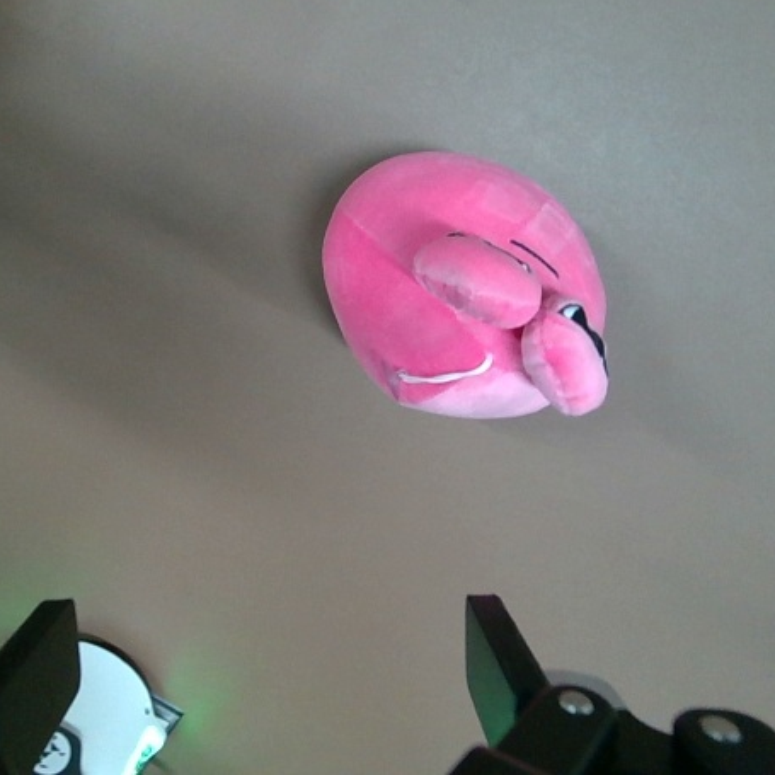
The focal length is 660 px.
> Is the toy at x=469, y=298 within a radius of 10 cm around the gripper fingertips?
No.
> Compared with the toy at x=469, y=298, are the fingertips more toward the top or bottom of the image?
Bottom.
